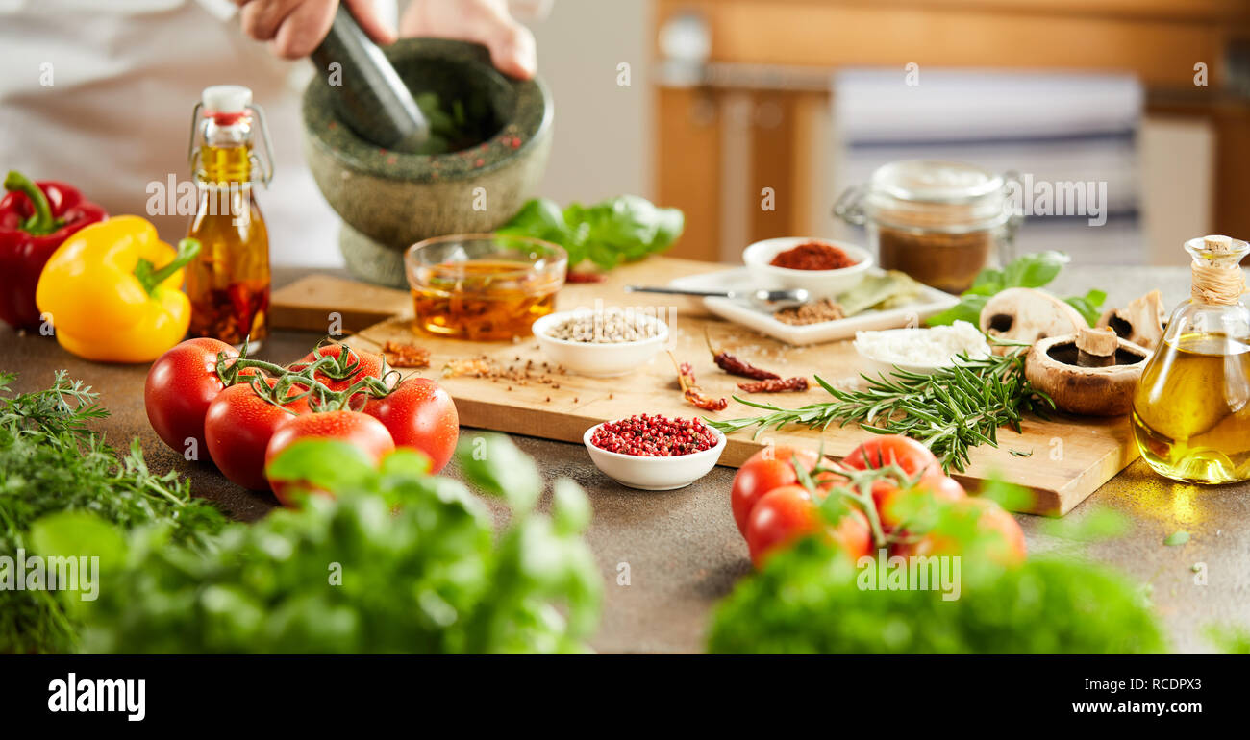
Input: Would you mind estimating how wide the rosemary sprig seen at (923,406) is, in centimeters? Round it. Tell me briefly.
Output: 6cm, roughly.
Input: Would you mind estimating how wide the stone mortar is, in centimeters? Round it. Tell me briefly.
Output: 17cm, roughly.
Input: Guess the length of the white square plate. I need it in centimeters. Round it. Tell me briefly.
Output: Somewhere around 19cm.
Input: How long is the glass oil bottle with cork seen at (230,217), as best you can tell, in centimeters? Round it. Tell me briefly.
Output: close to 17cm
